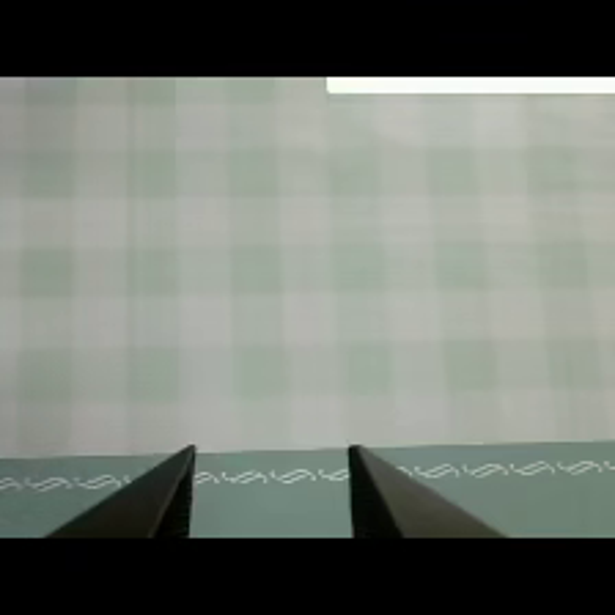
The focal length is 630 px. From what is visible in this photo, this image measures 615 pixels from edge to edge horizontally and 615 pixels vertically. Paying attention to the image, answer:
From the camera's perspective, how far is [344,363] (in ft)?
1.55

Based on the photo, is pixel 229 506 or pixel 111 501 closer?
pixel 111 501

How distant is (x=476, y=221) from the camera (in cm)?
49.7

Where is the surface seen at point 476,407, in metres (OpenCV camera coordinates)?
(0.156, 0.049, 0.470)

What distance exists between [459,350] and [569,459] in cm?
11.2

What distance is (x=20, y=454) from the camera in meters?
0.45

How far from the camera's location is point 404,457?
462 mm

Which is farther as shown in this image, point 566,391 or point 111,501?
point 566,391

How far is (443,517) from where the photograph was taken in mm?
141

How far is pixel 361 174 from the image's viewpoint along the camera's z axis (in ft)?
1.64

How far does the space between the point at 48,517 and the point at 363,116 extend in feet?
1.29

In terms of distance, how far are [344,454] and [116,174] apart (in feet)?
0.90

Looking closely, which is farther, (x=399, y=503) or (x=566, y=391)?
(x=566, y=391)

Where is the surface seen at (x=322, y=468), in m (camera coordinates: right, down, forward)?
(0.041, 0.093, 0.460)

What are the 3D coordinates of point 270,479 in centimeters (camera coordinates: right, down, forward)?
(0.2, 10.0, 45.7)

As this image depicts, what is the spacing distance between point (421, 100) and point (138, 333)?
0.30m

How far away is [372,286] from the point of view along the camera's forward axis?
48.2 centimetres

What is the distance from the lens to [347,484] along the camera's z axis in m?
0.46

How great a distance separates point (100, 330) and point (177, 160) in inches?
5.72

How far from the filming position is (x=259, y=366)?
47.0 cm

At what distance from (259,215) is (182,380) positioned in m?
0.14
